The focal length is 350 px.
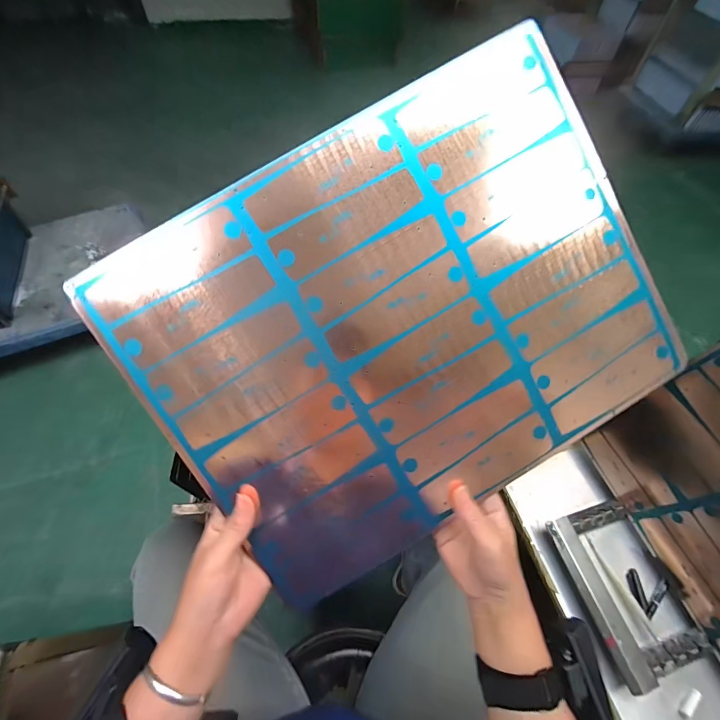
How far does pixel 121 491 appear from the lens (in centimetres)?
97.8

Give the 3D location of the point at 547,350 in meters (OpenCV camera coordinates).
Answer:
(0.172, -0.009, 0.325)

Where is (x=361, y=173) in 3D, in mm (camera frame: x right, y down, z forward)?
(1, -155, 294)

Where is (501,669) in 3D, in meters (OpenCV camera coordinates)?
(0.123, 0.269, 0.307)

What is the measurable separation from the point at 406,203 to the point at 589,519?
524mm

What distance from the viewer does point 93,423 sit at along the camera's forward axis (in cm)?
107.0

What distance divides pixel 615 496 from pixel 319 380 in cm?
53.0

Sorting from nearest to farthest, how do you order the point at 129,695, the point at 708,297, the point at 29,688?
1. the point at 129,695
2. the point at 29,688
3. the point at 708,297

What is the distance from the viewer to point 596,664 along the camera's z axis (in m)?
0.456

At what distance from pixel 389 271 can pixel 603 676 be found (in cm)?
57.1

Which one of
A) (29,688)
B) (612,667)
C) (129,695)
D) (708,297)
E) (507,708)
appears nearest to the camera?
(129,695)

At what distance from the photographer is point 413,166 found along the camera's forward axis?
297mm

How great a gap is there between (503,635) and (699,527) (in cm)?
33.9

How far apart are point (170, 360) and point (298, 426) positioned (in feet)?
0.392

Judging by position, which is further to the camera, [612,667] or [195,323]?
[612,667]

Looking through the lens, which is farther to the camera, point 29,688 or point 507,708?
point 29,688

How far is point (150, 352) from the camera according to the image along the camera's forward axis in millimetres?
291

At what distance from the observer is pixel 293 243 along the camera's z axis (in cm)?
29.3

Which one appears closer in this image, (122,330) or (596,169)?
(122,330)

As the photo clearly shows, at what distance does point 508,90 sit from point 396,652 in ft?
2.254

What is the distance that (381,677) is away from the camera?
495 millimetres

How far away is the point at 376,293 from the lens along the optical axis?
30.4 cm

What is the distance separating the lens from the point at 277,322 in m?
0.298
